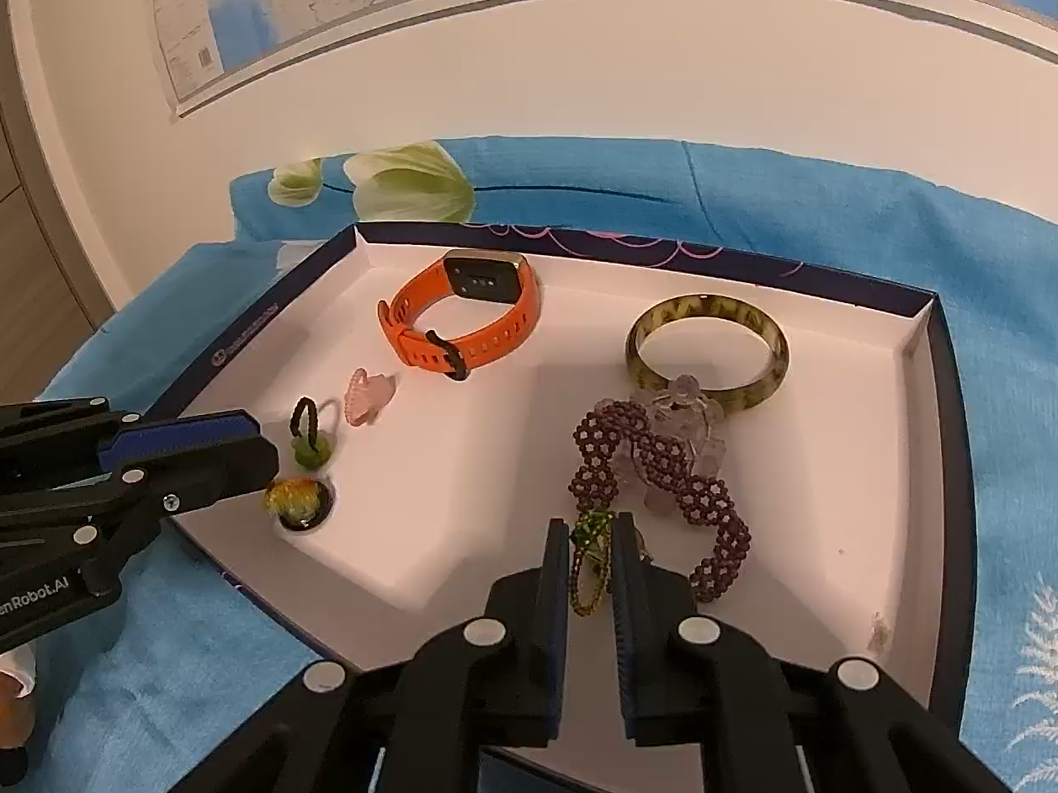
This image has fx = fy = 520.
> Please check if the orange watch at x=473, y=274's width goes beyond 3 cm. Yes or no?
Yes
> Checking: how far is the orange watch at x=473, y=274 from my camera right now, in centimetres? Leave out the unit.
22.6
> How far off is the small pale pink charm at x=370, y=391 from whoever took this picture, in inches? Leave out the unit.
7.6
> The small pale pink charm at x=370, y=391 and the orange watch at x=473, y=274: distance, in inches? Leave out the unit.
2.8
